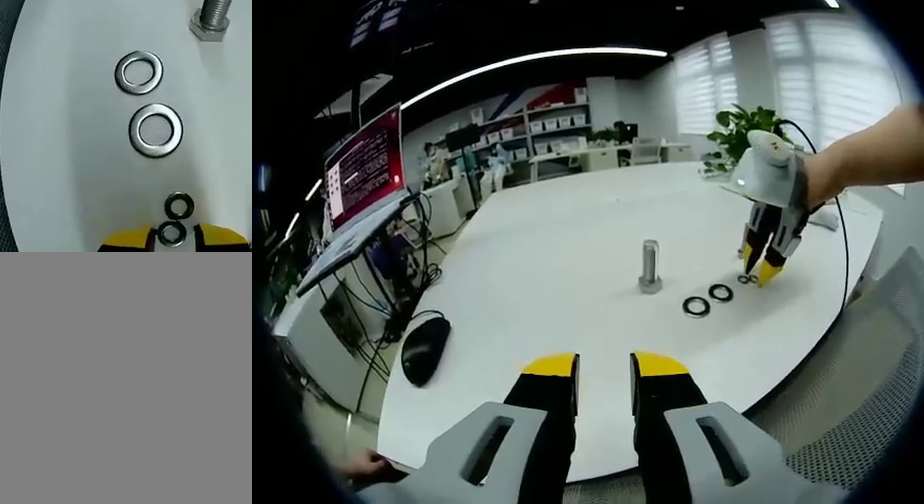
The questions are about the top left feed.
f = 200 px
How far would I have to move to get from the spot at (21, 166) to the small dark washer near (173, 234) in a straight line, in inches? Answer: About 5.1 inches
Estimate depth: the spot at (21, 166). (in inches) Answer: About 5.8 inches
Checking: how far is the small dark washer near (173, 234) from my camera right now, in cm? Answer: About 11.2 centimeters
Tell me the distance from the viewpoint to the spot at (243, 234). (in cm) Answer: About 10.1 centimeters
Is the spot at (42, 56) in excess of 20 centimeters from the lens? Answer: No
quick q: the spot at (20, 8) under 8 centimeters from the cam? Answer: No
